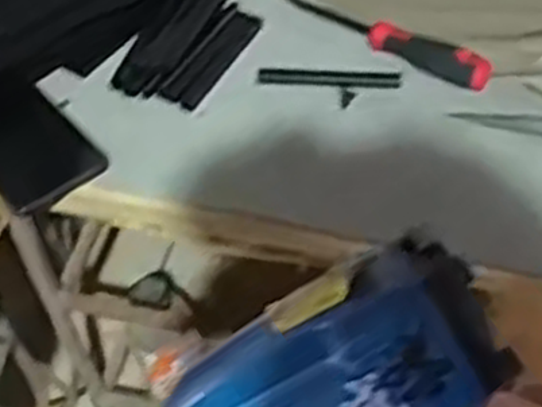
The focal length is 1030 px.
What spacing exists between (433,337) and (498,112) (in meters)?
0.524

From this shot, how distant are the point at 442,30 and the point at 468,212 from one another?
0.289m

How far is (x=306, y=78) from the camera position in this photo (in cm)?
81.4

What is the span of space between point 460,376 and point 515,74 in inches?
22.57

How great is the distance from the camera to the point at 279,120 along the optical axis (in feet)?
2.596

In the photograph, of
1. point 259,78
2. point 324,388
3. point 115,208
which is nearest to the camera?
point 324,388

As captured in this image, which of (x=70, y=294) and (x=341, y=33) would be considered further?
(x=70, y=294)

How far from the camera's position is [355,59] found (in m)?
0.816

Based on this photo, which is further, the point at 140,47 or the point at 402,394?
the point at 140,47

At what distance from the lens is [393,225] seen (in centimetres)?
75.5

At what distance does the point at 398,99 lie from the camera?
0.776 meters

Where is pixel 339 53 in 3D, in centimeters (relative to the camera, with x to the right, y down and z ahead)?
(5.5, -12.1, 82.2)

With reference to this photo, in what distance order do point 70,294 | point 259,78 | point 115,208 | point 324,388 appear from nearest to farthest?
point 324,388
point 115,208
point 259,78
point 70,294

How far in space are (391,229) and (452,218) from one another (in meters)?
0.046

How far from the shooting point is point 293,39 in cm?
83.8

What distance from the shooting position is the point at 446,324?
0.893 feet

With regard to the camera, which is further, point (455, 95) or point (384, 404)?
point (455, 95)

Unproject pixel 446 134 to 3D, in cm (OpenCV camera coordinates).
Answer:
(12.9, -5.1, 74.7)

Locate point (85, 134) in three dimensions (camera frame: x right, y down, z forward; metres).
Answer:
(-0.142, -0.054, 0.800)

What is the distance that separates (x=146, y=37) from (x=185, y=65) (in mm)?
40

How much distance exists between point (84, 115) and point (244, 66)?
131mm

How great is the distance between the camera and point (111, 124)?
2.622 ft

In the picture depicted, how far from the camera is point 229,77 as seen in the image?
2.678 feet
